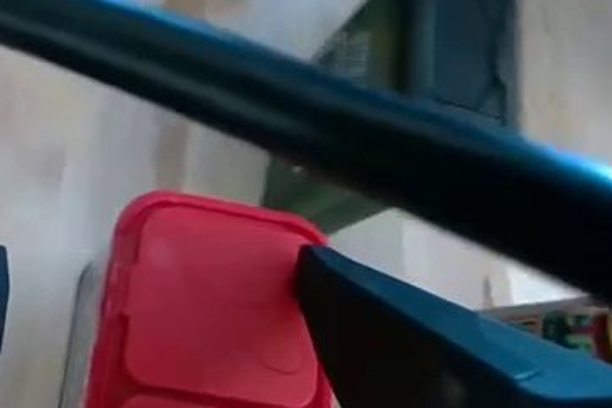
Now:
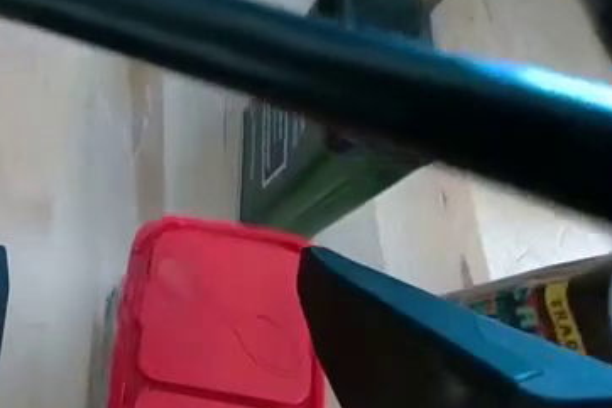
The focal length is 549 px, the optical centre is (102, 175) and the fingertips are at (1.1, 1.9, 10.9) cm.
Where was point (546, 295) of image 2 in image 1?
[610, 325]
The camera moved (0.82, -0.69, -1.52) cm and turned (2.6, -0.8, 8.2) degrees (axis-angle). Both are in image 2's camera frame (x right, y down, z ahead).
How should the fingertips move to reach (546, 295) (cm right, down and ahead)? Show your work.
Match in image 1: (610, 325)
Lens distortion: small
Without the rotation = (610, 325) rotated by (-2.6, 0.8, -8.2) degrees = (648, 277)
Shift in x = 648 - 546 = 102 px
Pixels from centre = 648 - 102 = 546 px
Depth = (focal length × move right - pixels from centre × move ahead) / shift = (549 × 0.82 - 546 × (-1.52)) / 102 = (450.18 - (-829.92)) / 102 = 1280.1 / 102 = 12.5 cm
Right of the camera = (x - centre x) × depth / focal length = (546 - 102) × 12.5 / 549 = 10.1 cm
Down from the camera = (y - centre y) × depth / focal length = (295 - 175) × 12.5 / 549 = 2.7 cm
Offset = (right, down, depth) - fingertips = (10.1, 2.7, 12.5) - (1.1, 1.9, 10.9) = (9.0, 0.8, 1.6) cm
Would the fingertips close on that exact spot? no
